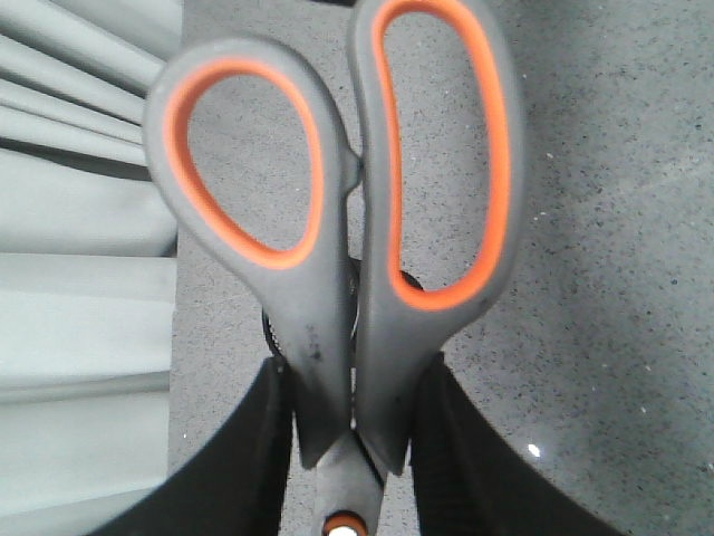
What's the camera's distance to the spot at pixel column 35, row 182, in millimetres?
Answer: 544 millimetres.
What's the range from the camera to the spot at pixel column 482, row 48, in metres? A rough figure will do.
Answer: 0.10 metres.
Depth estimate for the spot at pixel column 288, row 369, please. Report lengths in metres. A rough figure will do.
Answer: 0.11 metres.
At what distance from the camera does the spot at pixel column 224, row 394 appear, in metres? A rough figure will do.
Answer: 0.54 metres.
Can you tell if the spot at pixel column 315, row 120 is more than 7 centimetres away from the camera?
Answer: Yep.
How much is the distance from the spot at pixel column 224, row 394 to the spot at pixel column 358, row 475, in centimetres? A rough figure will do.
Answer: 45 centimetres.
